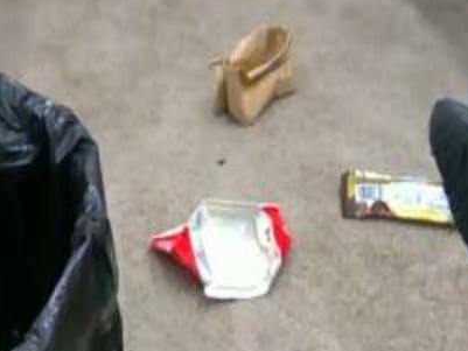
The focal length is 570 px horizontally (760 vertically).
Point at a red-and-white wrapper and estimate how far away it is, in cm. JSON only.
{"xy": [235, 243], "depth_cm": 63.3}
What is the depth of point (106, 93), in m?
0.965
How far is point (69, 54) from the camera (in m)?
1.085
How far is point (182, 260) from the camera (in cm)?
63.0
